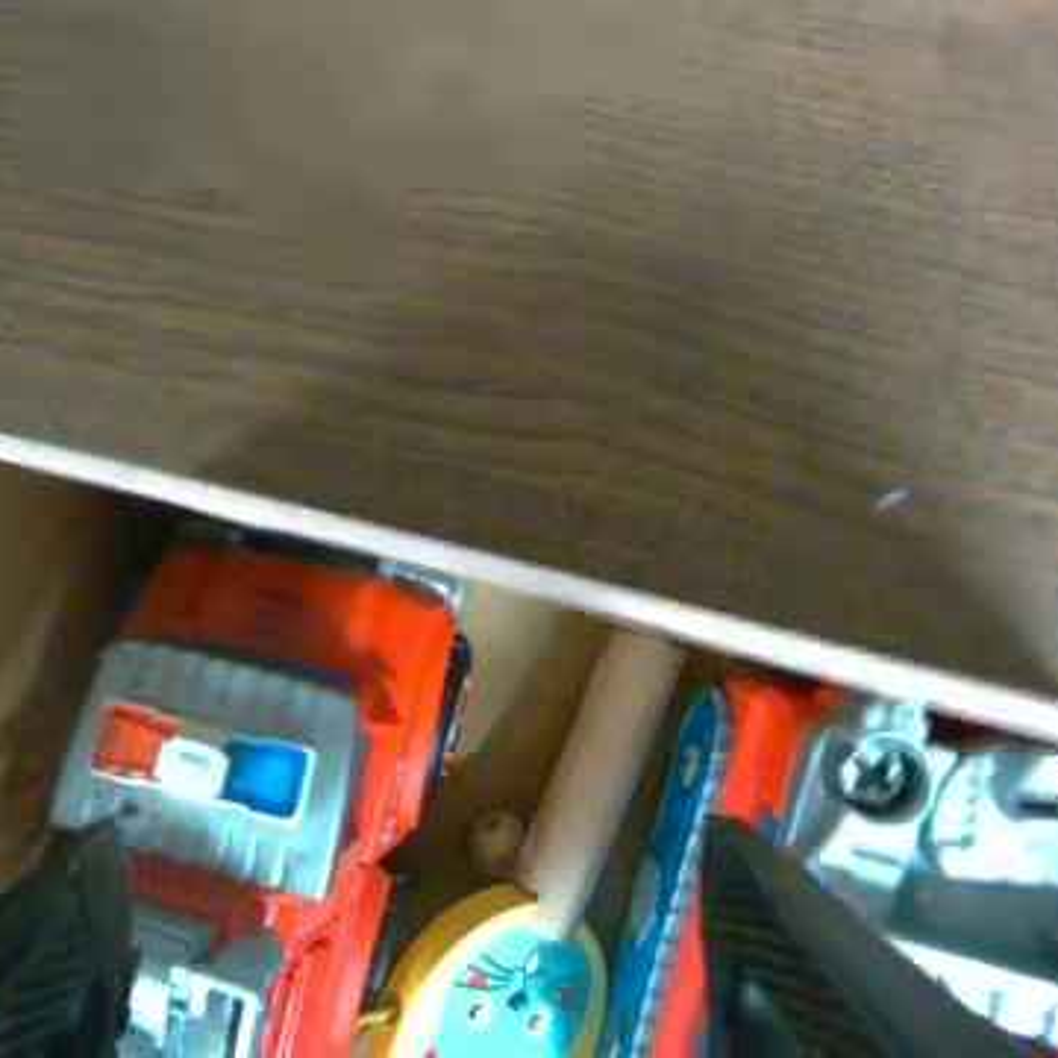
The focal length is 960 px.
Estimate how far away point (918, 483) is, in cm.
18.7
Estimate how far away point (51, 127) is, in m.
0.212
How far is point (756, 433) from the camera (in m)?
0.191
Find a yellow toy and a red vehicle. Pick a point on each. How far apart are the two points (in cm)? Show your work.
Yellow toy: pixel (483, 985), depth: about 16.8 cm
Red vehicle: pixel (257, 747), depth: about 13.1 cm
Difference across the image: about 6.2 cm
Depth difference = 16.8 - 13.1 = 3.7 cm
Distance = sqrt(difference across the image^2 + depth difference^2) = sqrt(6.2^2 + 3.7^2) = 7.2 cm
